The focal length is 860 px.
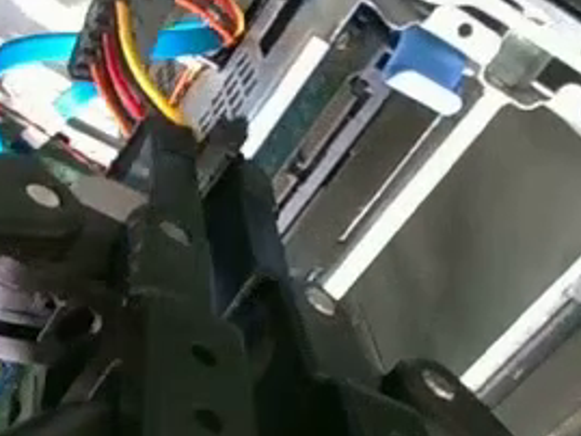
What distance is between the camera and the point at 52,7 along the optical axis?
1.016ft

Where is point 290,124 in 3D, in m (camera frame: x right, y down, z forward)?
(0.000, -0.022, 0.201)

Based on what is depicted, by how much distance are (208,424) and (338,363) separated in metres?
0.038

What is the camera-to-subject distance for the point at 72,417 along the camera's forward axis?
0.081 metres

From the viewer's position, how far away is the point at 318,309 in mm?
128

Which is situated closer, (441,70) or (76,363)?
(76,363)

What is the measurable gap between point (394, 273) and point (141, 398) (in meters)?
0.244

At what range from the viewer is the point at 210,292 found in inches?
4.22

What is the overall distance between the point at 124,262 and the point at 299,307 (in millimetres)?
29

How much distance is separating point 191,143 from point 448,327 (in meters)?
0.153

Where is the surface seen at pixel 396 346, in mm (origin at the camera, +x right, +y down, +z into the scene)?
(35, 43, 299)

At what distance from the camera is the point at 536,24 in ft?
0.527

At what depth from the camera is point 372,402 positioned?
0.332 ft

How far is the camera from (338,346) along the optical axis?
0.122 m

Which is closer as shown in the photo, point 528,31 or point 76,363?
point 76,363

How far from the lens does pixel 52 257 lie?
106 mm

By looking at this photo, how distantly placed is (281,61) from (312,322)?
0.091m

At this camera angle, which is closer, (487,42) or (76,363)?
(76,363)

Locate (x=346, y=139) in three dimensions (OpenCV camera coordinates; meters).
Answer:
(0.012, -0.017, 0.194)

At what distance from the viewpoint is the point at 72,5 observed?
31.1 centimetres
